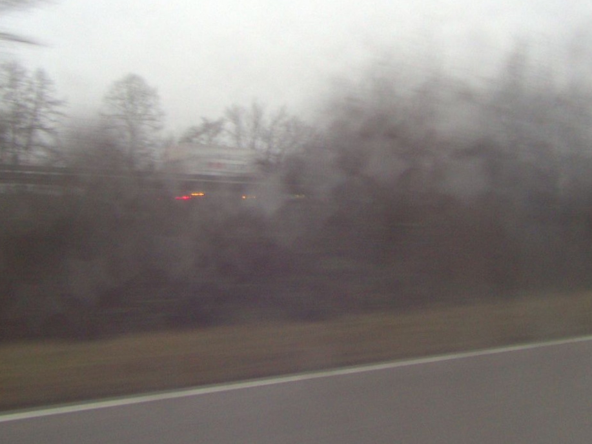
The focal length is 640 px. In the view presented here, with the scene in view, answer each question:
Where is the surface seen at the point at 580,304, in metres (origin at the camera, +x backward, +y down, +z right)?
(-10.62, 1.30, 4.64)

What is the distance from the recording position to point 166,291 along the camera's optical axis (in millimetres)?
9935

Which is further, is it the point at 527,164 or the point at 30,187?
the point at 527,164

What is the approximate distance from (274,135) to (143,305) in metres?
8.95

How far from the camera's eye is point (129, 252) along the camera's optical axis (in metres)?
10.2

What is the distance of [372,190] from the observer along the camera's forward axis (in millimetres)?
14066

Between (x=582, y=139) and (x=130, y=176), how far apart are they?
485 inches

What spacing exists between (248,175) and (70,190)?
15.4ft

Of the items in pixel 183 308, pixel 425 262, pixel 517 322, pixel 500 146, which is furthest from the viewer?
pixel 500 146

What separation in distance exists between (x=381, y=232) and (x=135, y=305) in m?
4.99

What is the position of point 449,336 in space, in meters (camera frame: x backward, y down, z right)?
(-7.70, 1.32, 1.82)

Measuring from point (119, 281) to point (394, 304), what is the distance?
15.8 ft

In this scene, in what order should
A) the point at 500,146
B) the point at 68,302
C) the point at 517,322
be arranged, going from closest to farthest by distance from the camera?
the point at 517,322, the point at 68,302, the point at 500,146

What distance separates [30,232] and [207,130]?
4.88 meters

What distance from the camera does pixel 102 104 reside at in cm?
1470

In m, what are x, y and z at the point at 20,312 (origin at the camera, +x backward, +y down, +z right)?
(-8.97, 1.23, -3.95)

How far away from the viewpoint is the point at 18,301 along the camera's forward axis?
9462 millimetres

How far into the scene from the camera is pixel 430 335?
25.3 feet

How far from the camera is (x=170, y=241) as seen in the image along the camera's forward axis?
10706 mm

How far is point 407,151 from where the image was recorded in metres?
13.9

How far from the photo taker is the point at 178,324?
10117 millimetres

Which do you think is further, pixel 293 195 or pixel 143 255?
pixel 293 195

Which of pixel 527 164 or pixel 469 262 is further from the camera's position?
pixel 527 164
